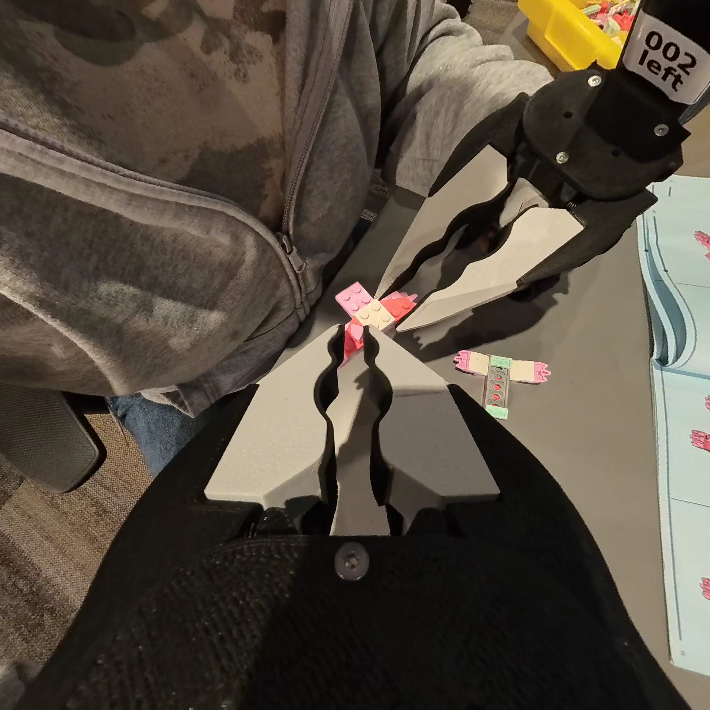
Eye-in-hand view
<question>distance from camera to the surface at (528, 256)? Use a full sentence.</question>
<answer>The camera sees the surface at (528, 256) at a depth of 14.8 cm.</answer>
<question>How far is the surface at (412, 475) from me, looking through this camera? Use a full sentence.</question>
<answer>The estimated depth of the surface at (412, 475) from the camera is 6.8 cm.</answer>
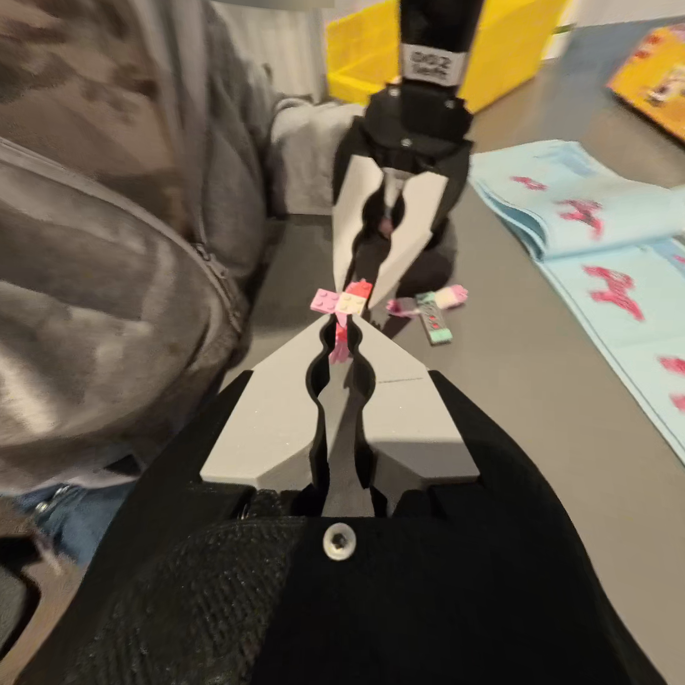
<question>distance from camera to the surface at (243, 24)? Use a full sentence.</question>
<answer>The camera sees the surface at (243, 24) at a depth of 204.0 cm.</answer>
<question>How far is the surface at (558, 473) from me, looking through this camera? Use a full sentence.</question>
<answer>The estimated depth of the surface at (558, 473) from the camera is 18.5 cm.</answer>
